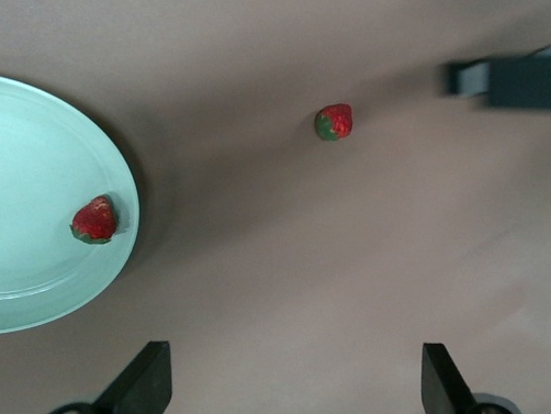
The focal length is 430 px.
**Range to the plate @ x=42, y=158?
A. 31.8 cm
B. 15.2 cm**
A. 31.8 cm

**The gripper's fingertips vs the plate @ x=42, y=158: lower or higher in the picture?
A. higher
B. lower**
B. lower

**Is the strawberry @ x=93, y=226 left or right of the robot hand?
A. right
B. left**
B. left

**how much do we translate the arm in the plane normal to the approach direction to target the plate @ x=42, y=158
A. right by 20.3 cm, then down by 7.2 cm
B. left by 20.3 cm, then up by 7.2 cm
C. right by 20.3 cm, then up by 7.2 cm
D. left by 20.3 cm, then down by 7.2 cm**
B. left by 20.3 cm, then up by 7.2 cm

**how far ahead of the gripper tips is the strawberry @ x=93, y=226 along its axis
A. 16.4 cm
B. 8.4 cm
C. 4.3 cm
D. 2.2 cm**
A. 16.4 cm

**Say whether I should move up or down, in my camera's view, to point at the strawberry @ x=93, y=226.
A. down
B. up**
B. up

